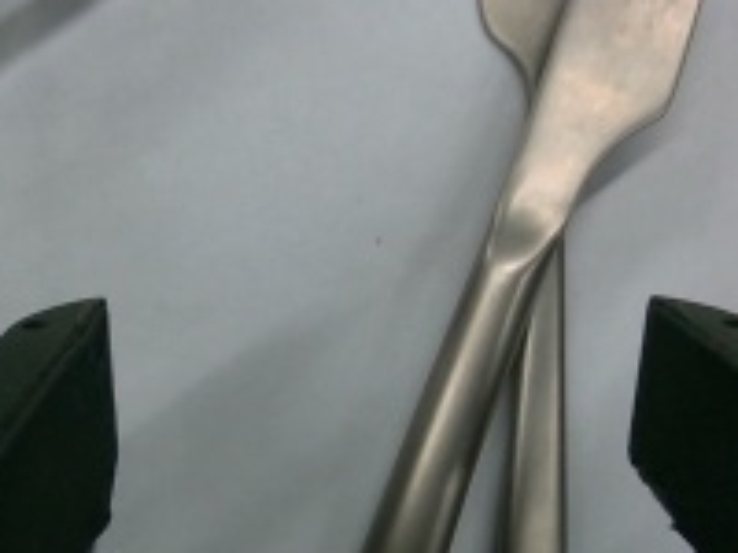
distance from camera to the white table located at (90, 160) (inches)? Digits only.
5.4

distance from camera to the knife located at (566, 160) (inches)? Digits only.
5.3

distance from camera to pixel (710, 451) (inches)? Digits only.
3.4

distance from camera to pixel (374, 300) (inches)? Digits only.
5.4

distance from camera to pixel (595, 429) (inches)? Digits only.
5.4

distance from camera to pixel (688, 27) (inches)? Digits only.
5.3

